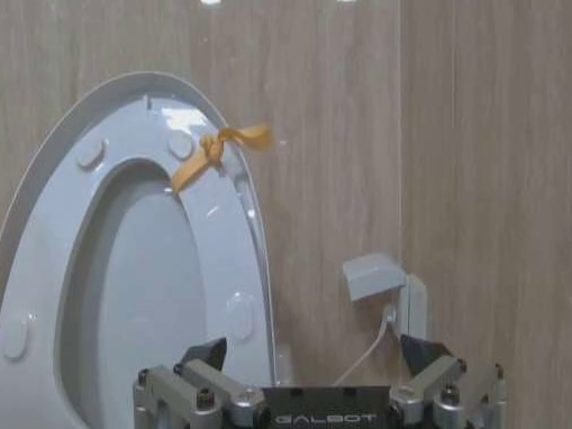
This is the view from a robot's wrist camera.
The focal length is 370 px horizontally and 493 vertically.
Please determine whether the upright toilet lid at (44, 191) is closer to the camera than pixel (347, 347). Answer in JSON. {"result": true}
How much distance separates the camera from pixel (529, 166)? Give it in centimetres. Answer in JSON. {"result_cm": 37.5}
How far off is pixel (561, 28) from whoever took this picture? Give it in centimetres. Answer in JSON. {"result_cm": 33.3}
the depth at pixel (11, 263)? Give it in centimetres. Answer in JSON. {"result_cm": 52.6}
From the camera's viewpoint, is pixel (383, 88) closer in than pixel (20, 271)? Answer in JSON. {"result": false}
